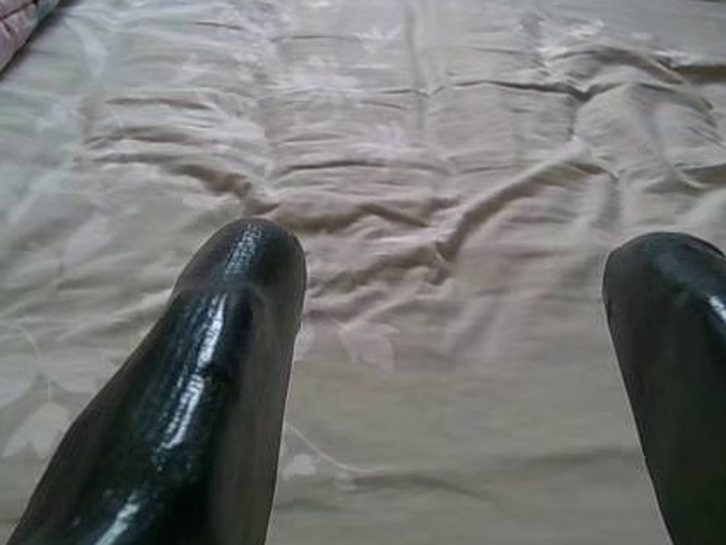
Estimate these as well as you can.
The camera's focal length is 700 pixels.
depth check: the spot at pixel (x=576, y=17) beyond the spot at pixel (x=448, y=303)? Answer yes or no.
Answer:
yes
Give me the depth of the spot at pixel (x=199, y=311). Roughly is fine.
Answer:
The spot at pixel (x=199, y=311) sits about 7 cm away.
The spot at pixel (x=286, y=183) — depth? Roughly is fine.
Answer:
Roughly 52 cm.
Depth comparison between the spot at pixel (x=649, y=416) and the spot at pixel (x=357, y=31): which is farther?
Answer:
The spot at pixel (x=357, y=31) is the more distant one.
